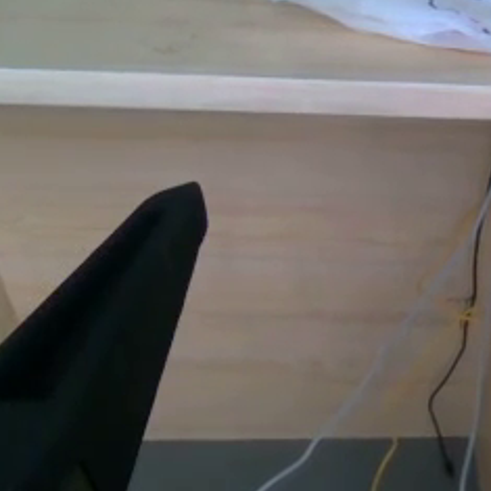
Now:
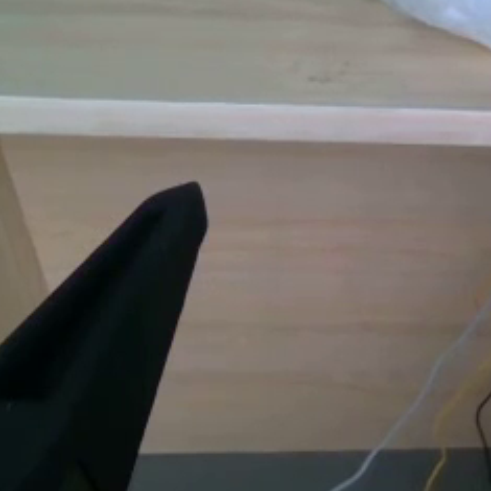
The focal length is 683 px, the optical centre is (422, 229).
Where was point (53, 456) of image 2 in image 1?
on the gripper
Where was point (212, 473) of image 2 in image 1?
[167, 459]
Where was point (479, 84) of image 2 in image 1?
[320, 55]
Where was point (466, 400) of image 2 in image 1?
[419, 389]
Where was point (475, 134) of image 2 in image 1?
[307, 102]
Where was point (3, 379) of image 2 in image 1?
on the gripper
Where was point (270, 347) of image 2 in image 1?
[222, 334]
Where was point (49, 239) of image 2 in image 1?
out of view
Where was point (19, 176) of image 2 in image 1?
out of view
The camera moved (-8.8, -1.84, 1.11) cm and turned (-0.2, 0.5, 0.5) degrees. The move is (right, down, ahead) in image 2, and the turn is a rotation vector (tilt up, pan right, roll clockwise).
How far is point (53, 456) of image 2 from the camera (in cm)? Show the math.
Same point in image 1: it moves with the camera, so can't triangulate
Depth by eye ≈ 7.5 cm
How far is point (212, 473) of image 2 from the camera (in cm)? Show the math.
Same point in image 1: (167, 459)
Lens distortion: small
Corrected for the turn = (167, 459) rotated by (0.2, -0.5, -0.5) degrees = (163, 459)
Shift in x = 163 - 212 = -49 px
Pixels from centre = 163 - 422 = -259 px
Depth = (focal length · move right - pixels from centre · move ahead) / shift = (683 · (-8.8) - (-259) · 1.11) / (-49) = (-6010.4 - (-287.49)) / (-49) = -5722.91 / (-49) = 116.8 cm
